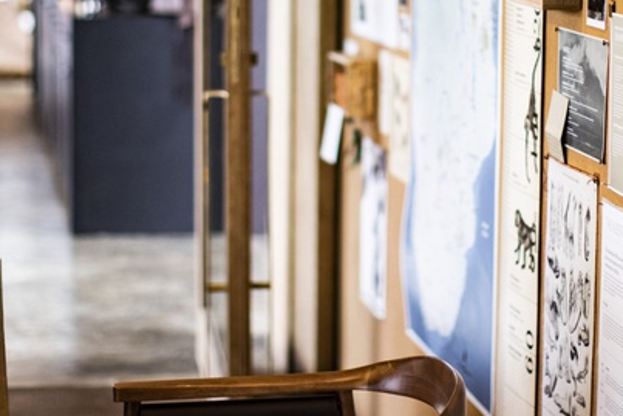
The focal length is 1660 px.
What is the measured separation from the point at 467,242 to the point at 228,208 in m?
1.24

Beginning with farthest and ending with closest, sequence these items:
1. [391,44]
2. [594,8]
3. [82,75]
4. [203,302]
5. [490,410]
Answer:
[82,75] → [203,302] → [391,44] → [490,410] → [594,8]

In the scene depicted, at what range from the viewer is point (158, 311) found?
242 inches

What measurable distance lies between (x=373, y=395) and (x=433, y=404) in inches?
65.7

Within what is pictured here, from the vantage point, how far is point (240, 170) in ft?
15.1

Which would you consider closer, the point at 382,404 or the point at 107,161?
the point at 382,404

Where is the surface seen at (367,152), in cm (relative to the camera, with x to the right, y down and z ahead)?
(15, -15, 440)

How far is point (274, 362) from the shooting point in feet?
16.8

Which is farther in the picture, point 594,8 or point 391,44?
point 391,44

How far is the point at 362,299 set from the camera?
4536 millimetres

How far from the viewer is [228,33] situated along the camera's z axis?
15.0 ft

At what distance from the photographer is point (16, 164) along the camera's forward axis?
29.5 ft

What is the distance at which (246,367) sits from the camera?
4692mm

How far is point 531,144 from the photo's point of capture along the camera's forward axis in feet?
10.4

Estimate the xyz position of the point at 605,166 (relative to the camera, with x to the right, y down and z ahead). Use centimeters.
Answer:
(50, -7, 283)

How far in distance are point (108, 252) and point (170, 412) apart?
414 cm

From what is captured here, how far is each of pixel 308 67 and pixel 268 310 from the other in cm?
86

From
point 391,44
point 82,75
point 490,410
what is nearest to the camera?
point 490,410

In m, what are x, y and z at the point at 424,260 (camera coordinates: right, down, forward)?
(0.26, 0.12, 3.88)

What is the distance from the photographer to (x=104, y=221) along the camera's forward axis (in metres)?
7.30

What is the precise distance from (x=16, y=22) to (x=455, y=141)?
9397 mm

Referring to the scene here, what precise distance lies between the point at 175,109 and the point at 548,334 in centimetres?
420
